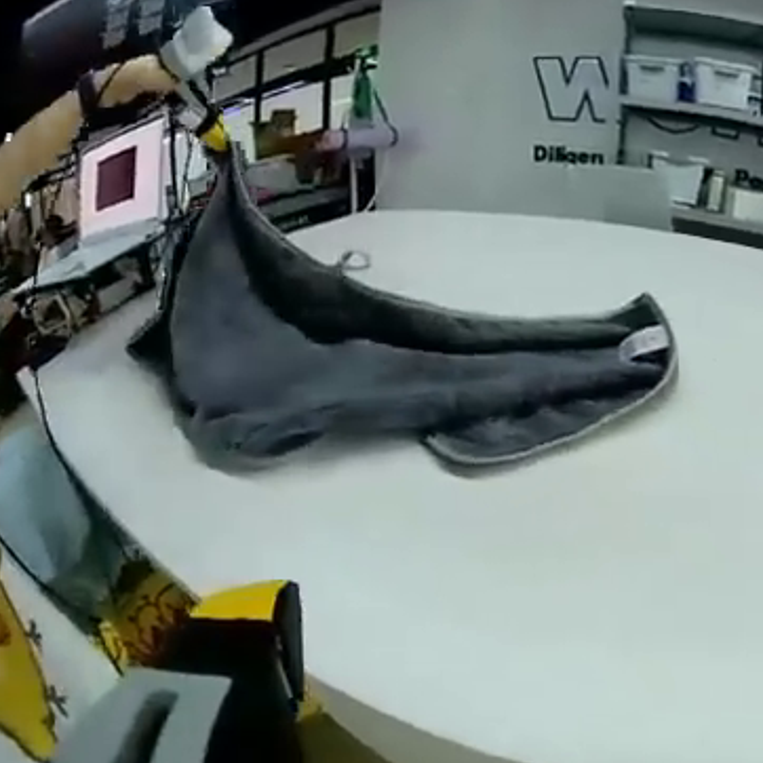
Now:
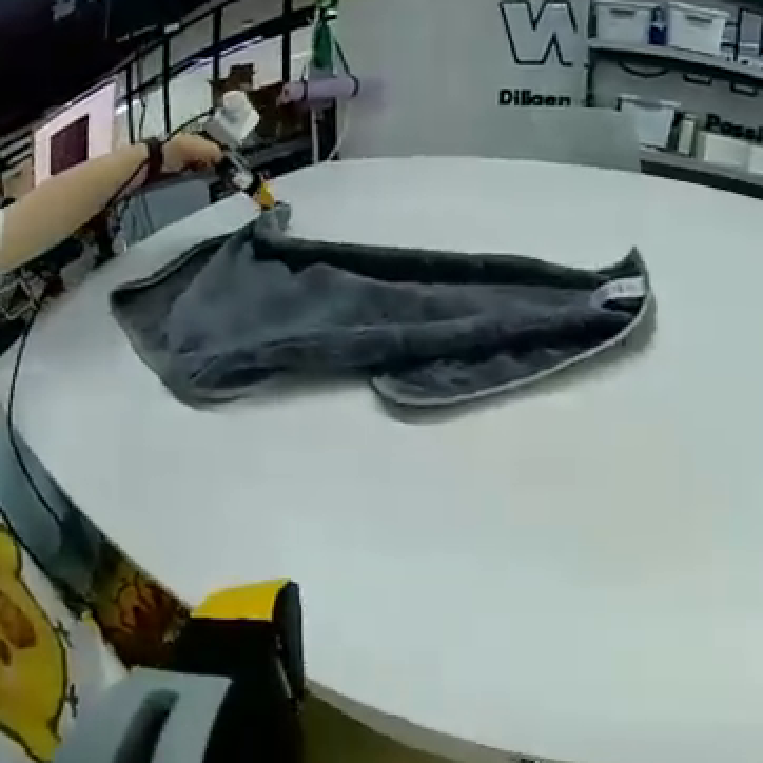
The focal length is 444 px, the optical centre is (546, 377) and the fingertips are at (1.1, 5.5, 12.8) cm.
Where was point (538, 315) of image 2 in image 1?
[574, 371]
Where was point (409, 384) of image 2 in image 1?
[463, 441]
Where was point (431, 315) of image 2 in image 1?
[470, 372]
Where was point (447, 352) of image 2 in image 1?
[496, 409]
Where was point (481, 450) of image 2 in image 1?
[521, 500]
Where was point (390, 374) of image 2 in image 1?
[443, 432]
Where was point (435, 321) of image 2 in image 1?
[481, 379]
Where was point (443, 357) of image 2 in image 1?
[492, 414]
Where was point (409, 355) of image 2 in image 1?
[461, 414]
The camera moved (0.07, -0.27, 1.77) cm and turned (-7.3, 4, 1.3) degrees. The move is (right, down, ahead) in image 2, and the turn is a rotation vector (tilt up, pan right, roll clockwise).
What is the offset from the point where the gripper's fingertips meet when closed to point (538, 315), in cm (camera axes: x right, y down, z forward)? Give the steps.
In image 1: (574, 371)
Lens distortion: small
Corrected for the turn = (574, 371) rotated by (7.3, -4, -1.3) degrees = (542, 314)
Disparity in x = 542 - 538 = 4 px, too small to triangulate
Depth by eye ≈ 33.5 cm
Right of the camera = (x - centre x) · depth / focal length = (538 - 546) · 33.5 / 444 = -0.6 cm
Down from the camera = (y - centre y) · depth / focal length = (315 - 377) · 33.5 / 444 = -4.7 cm
Offset = (right, down, depth) - fingertips = (-0.6, -4.7, 33.5) - (1.1, 5.5, 12.8) = (-1.7, -10.2, 20.7) cm
Is that point where the fingertips would close? no
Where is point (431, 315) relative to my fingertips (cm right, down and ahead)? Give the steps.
In image 1: (470, 372)
Lens distortion: small
Corrected for the turn = (470, 372) rotated by (7.3, -4, -1.3) degrees = (436, 317)
Disparity in x = 436 - 431 = 5 px, too small to triangulate
Depth by eye ≈ 32.5 cm
Right of the camera ≈ -8.7 cm
Down from the camera ≈ -4.7 cm
Offset = (right, down, depth) - fingertips = (-8.7, -4.7, 32.5) - (1.1, 5.5, 12.8) = (-9.8, -10.2, 19.7) cm
Is that point where the fingertips would close? no
